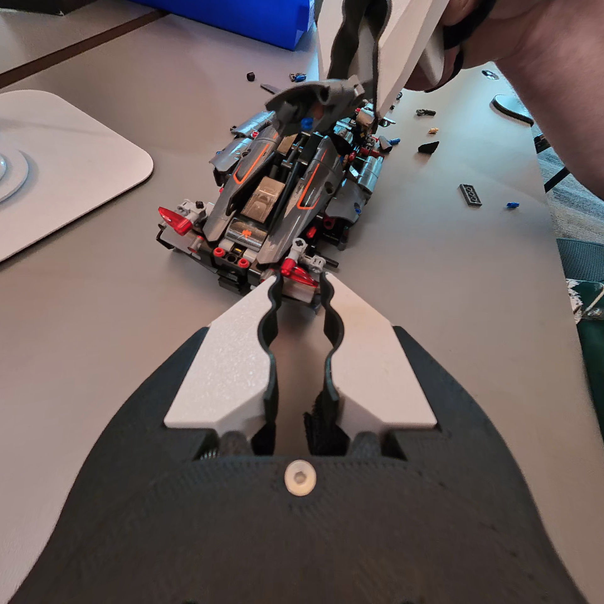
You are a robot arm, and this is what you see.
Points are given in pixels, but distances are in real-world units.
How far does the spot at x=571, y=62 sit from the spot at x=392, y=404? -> 311 mm
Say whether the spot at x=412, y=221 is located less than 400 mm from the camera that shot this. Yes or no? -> yes
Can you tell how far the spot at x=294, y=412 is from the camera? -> 155 mm
